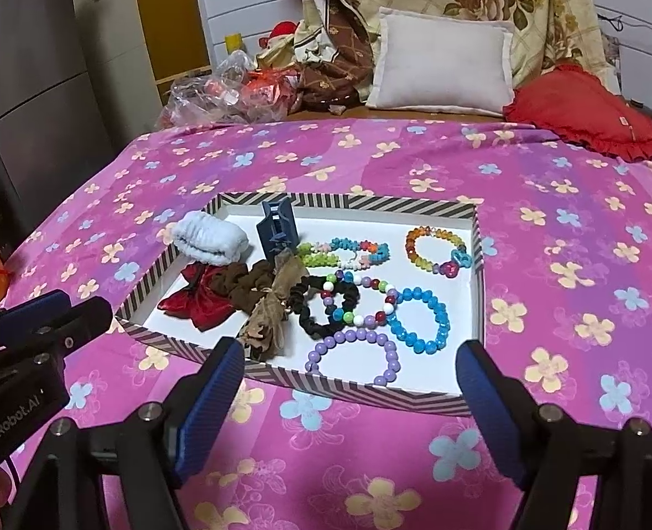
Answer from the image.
depth from camera for point column 434, row 380

I'd estimate 237 mm.

Point column 420, row 299 or point column 379, row 395, which one's closer?

Point column 379, row 395 is in front.

What is the depth value of point column 287, row 139?

About 661 mm.

